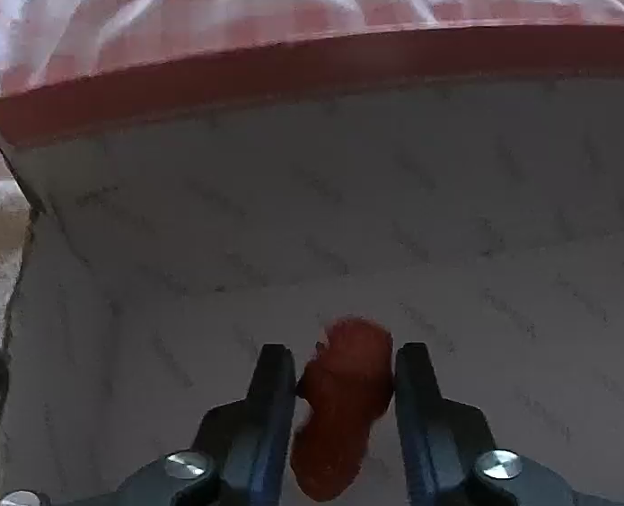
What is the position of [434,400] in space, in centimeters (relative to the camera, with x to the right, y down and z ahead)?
(2.3, 2.8, 10.0)

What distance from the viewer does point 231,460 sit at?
8.5 cm

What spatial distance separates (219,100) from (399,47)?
4.1 cm

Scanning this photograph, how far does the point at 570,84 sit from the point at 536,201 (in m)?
0.048

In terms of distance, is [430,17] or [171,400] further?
[430,17]

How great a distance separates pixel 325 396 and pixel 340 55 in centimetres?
7.2

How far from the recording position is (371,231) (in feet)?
0.534

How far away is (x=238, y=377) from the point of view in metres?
0.163

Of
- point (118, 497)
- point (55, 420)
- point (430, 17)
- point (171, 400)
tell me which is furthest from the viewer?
point (430, 17)

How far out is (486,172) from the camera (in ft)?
0.482

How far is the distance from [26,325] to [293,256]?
8.1 cm

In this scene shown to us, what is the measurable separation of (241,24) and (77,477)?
8.39 inches

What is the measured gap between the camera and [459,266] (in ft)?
0.587

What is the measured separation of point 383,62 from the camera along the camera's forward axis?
0.113 m

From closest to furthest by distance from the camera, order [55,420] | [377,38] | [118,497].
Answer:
[118,497] < [377,38] < [55,420]

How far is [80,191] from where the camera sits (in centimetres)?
13.2

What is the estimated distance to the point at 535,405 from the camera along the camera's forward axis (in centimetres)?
14.9

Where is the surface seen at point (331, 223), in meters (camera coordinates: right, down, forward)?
(0.006, -0.008, 0.157)

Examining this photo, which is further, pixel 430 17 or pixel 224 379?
pixel 430 17

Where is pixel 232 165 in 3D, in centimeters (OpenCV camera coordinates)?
(-1.9, -2.1, 13.3)

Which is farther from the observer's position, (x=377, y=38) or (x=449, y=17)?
(x=449, y=17)

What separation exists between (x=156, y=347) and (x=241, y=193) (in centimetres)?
6.2

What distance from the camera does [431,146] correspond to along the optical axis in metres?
0.136
